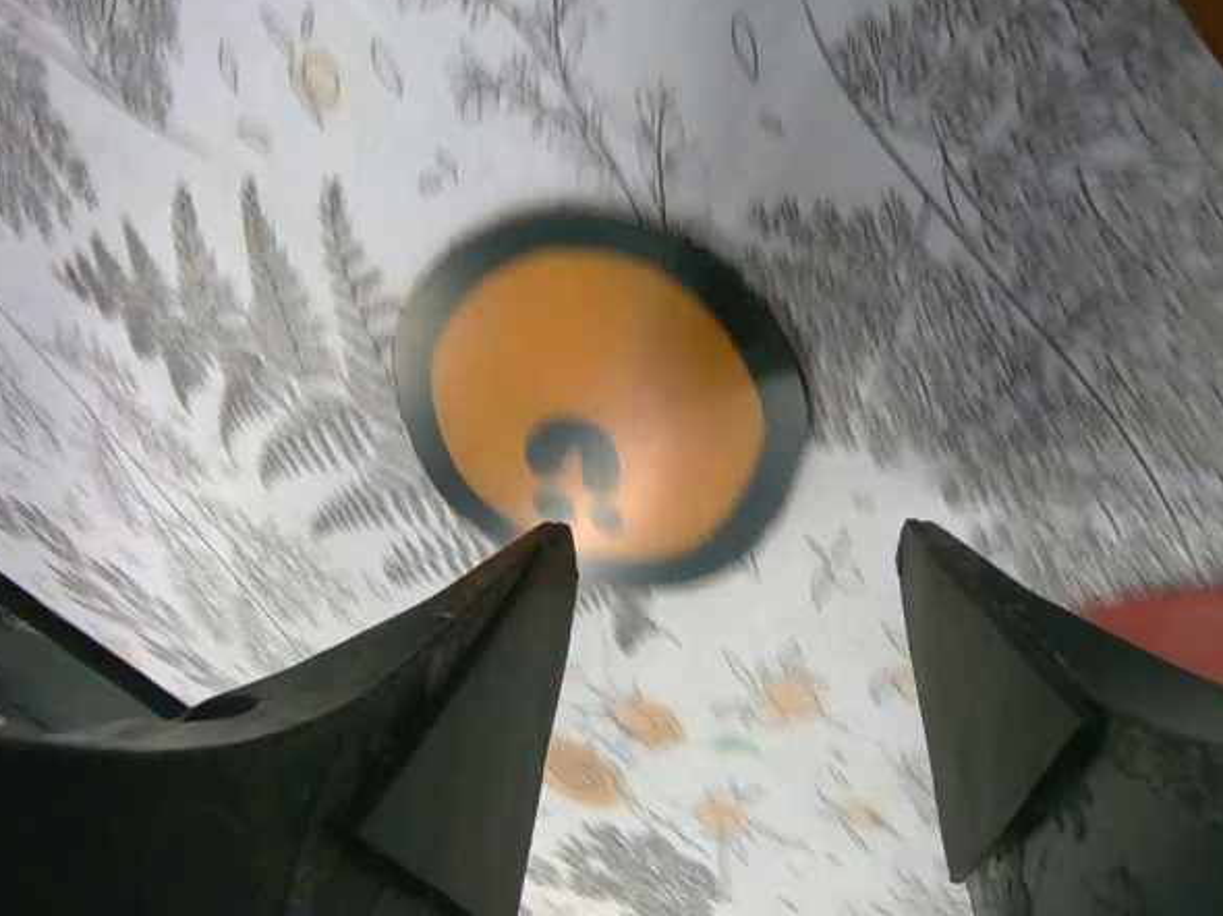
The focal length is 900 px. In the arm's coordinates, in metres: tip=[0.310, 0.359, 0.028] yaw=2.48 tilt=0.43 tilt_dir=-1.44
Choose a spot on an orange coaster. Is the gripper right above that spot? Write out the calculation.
Orange coaster: at (600, 386)
Spot straight below the gripper: (774, 460)
Error right in the image ≈ -0.034 m
Error up in the image ≈ 0.011 m
Image right, in the arm's axes = (cos(yaw), sin(yaw)) = (cos(2.48), sin(2.48)) = (-0.789, 0.614)
Image up, in the arm's axes = (-sin(yaw), cos(yaw)) = (-0.614, -0.789)
Move = error right × image right + error up × image up = -0.034 × (-0.789, 0.614) + 0.011 × (-0.614, -0.789) = (0.020, -0.030) m
Goal = tip + move = (0.310, 0.359) + (0.020, -0.030) = (0.330, 0.329) m
Length of the move = √(0.020² + (-0.030)²) = 0.036 m
Lined up (within 0.02 m)? 0.036 ≥ 0.02, so no
